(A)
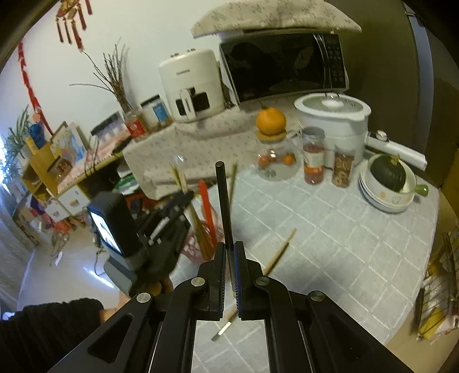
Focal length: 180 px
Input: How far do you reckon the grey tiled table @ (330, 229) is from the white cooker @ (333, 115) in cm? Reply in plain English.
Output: A straight line from the grey tiled table @ (330, 229) to the white cooker @ (333, 115) would be 26.9 cm long.
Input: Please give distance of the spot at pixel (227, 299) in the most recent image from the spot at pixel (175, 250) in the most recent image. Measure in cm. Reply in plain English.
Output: The 3D distance between the spot at pixel (227, 299) in the most recent image and the spot at pixel (175, 250) in the most recent image comes to 18.4 cm.
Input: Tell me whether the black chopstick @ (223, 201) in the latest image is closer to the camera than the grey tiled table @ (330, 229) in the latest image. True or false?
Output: True.
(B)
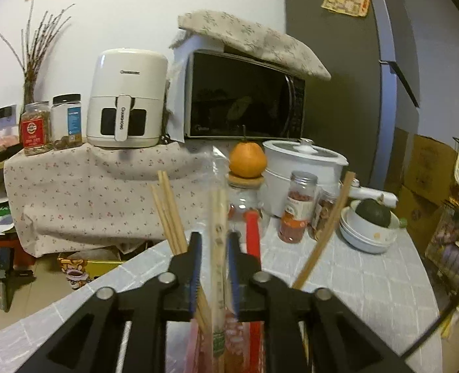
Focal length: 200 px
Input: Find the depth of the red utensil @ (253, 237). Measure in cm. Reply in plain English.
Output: The z-distance from the camera to the red utensil @ (253, 237) is 13.4 cm.
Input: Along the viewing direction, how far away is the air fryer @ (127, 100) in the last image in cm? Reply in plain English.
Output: From the look of it, the air fryer @ (127, 100) in the last image is 40.3 cm from the camera.
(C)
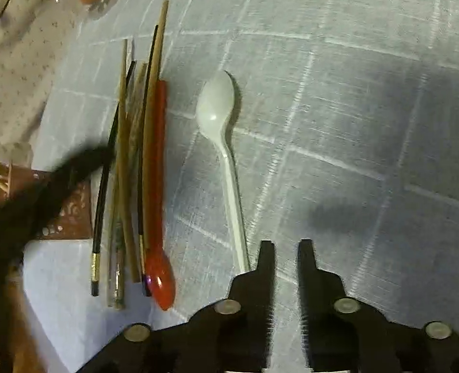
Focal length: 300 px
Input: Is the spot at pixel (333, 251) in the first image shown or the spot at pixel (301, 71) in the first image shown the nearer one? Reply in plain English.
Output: Between the spot at pixel (333, 251) in the first image shown and the spot at pixel (301, 71) in the first image shown, the one closer to the camera is the spot at pixel (333, 251) in the first image shown.
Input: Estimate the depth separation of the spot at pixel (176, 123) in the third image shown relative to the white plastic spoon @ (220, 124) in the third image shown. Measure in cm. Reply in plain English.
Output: The front-to-back separation from the white plastic spoon @ (220, 124) in the third image shown back to the spot at pixel (176, 123) in the third image shown is 3.3 cm.
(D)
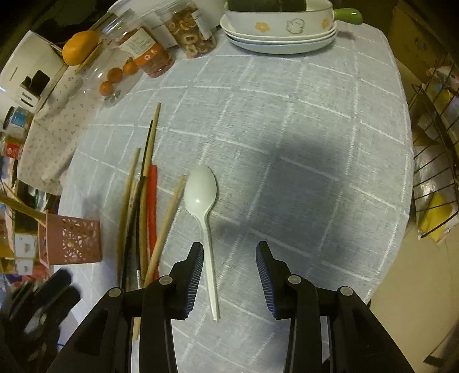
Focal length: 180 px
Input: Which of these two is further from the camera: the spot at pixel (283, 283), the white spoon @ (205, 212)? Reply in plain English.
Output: Between the spot at pixel (283, 283) and the white spoon @ (205, 212), the one lying at greater depth is the white spoon @ (205, 212).
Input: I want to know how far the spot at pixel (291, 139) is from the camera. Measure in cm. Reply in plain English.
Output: From the look of it, the spot at pixel (291, 139) is 15.3 cm from the camera.
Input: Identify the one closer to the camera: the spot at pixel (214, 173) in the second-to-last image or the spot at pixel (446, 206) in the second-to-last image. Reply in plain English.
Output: Between the spot at pixel (446, 206) in the second-to-last image and the spot at pixel (214, 173) in the second-to-last image, the nearer to the camera turns out to be the spot at pixel (446, 206) in the second-to-last image.
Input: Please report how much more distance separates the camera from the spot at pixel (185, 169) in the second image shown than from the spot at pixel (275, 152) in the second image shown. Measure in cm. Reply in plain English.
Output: The additional distance from the camera to the spot at pixel (185, 169) in the second image shown, beyond the spot at pixel (275, 152) in the second image shown, is 11.6 cm.
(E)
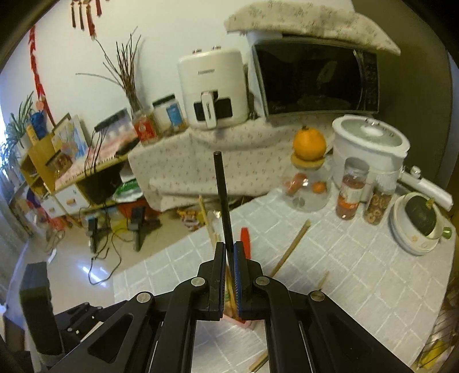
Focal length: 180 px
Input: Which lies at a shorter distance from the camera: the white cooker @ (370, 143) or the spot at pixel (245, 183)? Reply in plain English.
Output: Looking at the white cooker @ (370, 143) and the spot at pixel (245, 183), what sits nearer the lens is the white cooker @ (370, 143).
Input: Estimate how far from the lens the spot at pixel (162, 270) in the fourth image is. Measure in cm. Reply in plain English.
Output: From the lens, the spot at pixel (162, 270) in the fourth image is about 17.5 cm away.
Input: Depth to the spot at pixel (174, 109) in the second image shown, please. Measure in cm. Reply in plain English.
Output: The photo places the spot at pixel (174, 109) in the second image shown at a depth of 54.6 cm.
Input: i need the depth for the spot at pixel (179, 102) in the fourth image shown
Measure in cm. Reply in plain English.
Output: The camera is separated from the spot at pixel (179, 102) in the fourth image shown by 20.4 cm.
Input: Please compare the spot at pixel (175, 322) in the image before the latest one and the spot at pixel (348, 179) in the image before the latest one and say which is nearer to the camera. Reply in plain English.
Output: In the comparison between the spot at pixel (175, 322) in the image before the latest one and the spot at pixel (348, 179) in the image before the latest one, the closer to the camera is the spot at pixel (348, 179) in the image before the latest one.
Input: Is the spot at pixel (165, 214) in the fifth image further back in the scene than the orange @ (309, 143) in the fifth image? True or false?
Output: True.
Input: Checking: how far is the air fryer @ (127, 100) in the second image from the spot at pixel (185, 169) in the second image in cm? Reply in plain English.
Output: The real-world distance between the air fryer @ (127, 100) in the second image and the spot at pixel (185, 169) in the second image is approximately 25.9 cm.
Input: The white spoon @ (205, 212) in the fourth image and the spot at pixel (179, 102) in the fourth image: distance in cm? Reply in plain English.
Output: The distance separating the white spoon @ (205, 212) in the fourth image and the spot at pixel (179, 102) in the fourth image is roughly 15.5 cm.
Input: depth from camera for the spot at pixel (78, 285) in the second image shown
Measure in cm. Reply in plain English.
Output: Measured from the camera, the spot at pixel (78, 285) in the second image shown is 42.3 cm away.
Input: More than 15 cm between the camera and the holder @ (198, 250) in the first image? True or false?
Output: True.
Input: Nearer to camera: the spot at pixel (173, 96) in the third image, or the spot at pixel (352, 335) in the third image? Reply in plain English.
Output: Between the spot at pixel (173, 96) in the third image and the spot at pixel (352, 335) in the third image, the one closer to the camera is the spot at pixel (352, 335) in the third image.
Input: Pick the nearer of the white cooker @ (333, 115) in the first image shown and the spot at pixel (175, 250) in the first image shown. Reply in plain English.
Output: Of the spot at pixel (175, 250) in the first image shown and the white cooker @ (333, 115) in the first image shown, the one nearer the lens is the spot at pixel (175, 250) in the first image shown.
